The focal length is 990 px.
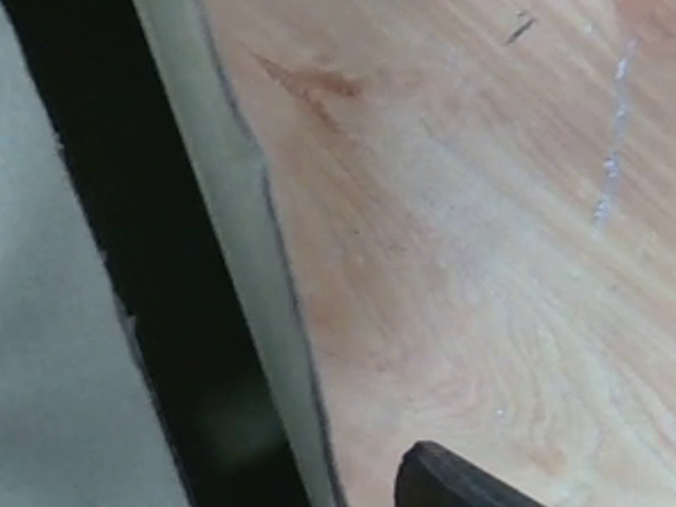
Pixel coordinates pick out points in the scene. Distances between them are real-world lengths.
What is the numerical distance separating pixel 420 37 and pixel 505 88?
0.074 ft

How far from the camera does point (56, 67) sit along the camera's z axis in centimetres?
13.5

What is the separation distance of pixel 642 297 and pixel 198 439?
140 mm

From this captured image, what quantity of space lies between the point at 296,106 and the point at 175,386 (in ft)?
0.339

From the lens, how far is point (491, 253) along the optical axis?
0.245 metres

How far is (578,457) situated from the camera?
260mm

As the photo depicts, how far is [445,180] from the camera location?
24.0 cm

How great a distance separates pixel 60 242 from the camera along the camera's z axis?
0.138m

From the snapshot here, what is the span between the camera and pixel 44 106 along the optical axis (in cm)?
13.4

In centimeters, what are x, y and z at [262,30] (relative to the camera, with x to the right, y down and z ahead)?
(-1.8, -5.0, 22.8)

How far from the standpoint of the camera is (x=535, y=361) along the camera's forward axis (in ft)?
0.829

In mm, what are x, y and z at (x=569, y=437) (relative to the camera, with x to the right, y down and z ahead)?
(57, 46, 258)

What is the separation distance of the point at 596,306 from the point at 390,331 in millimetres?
49

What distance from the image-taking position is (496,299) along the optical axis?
0.813 ft

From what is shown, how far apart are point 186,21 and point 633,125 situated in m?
0.138

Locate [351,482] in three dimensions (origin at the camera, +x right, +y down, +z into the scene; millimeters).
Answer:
(3, 60, 256)

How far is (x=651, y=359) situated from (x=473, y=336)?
4.3 cm

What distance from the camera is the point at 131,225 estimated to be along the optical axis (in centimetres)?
14.2
